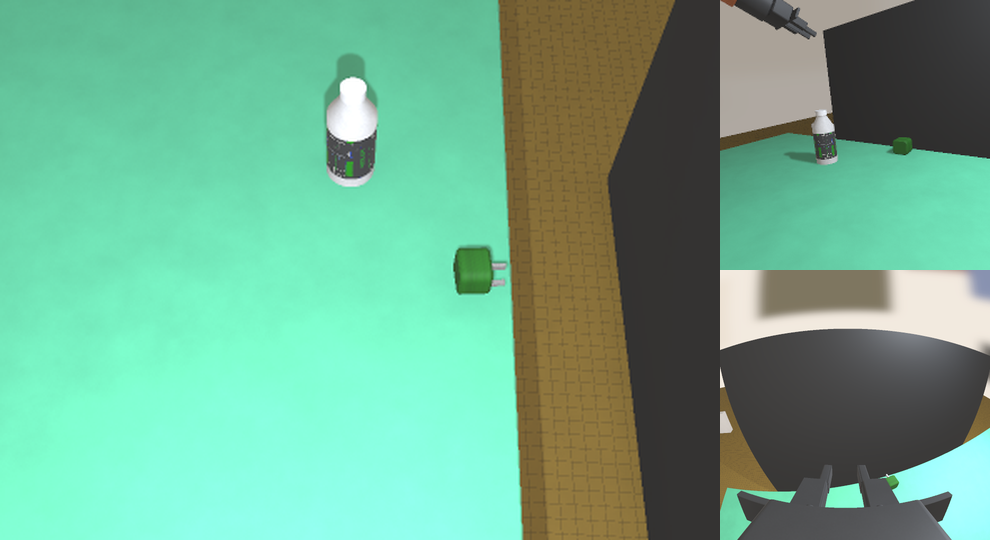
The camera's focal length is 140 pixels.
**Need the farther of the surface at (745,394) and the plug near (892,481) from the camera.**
the surface at (745,394)

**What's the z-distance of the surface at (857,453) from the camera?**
32.6 inches

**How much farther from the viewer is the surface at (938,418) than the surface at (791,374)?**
15.1 inches

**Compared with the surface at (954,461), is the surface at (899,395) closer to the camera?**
no

